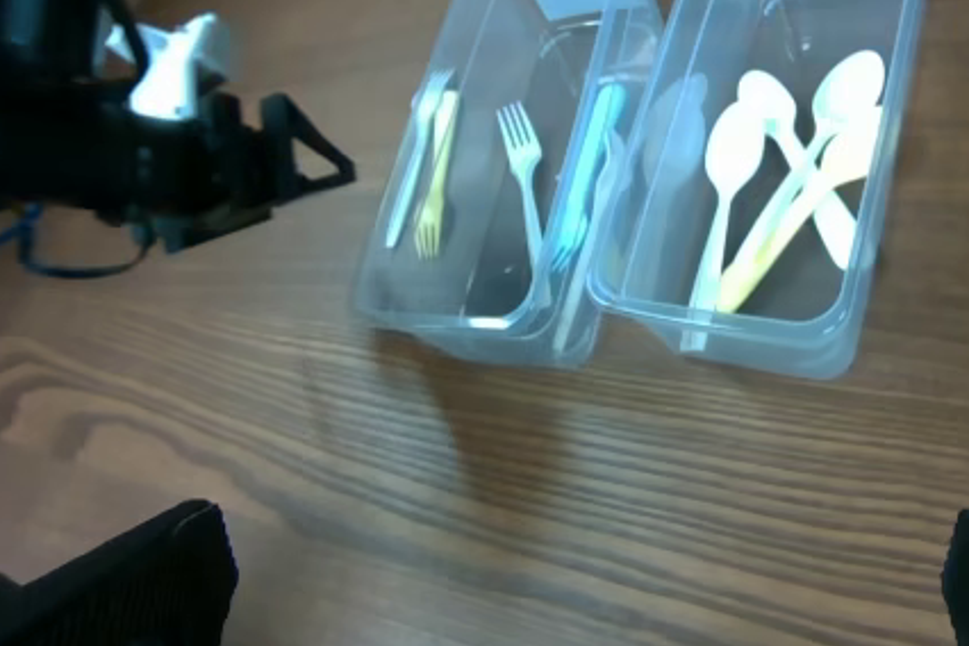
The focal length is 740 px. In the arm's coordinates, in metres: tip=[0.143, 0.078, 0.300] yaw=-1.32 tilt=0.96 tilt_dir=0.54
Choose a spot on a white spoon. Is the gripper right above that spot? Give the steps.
White spoon: pixel (738, 137)
Where the gripper would land: (831, 623)
Error right in the image ≈ -0.017 m
Error up in the image ≈ 0.283 m
Image right, in the arm's axes = (cos(yaw), sin(yaw)) = (cos(-1.32), sin(-1.32)) = (0.248, -0.969)
Image up, in the arm's axes = (-sin(yaw), cos(yaw)) = (0.969, 0.248)
Move = error right × image right + error up × image up = -0.017 × (0.248, -0.969) + 0.283 × (0.969, 0.248) = (0.270, 0.087) m
New position = tip + move = (0.143, 0.078) + (0.270, 0.087) = (0.413, 0.165) m
Distance to move = √(0.270² + 0.087²) = 0.284 m
Lined up (within 0.02 m)? 0.284 ≥ 0.02, so no
